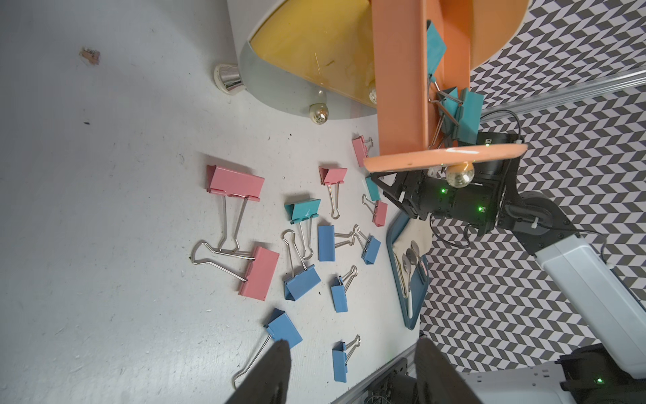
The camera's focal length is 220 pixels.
- the pink clip at (229, 182) width: 0.025 m
- distant one of the pink clip at (229, 182), the blue tray: the blue tray
- range the blue tray at (420, 282) to the pink clip at (229, 182): 0.688 m
